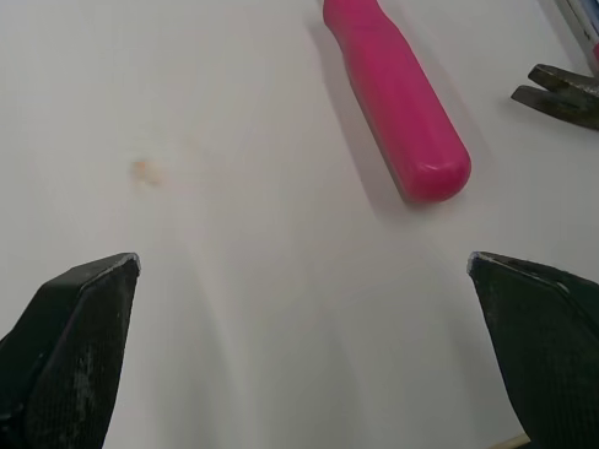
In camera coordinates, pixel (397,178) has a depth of 16.6cm.
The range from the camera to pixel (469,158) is 15.2cm.
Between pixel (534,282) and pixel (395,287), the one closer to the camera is pixel (534,282).
